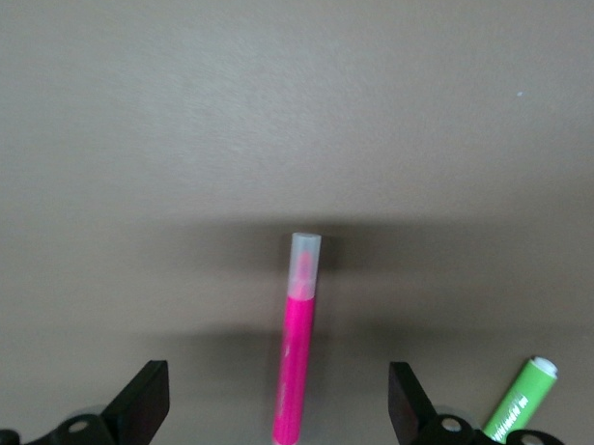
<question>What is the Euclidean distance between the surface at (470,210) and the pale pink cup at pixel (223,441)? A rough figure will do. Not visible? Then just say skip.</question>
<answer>skip</answer>
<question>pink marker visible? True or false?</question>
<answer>True</answer>
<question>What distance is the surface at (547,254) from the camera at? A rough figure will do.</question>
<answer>About 22 cm from the camera.</answer>
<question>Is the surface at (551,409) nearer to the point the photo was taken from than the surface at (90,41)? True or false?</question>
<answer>False</answer>
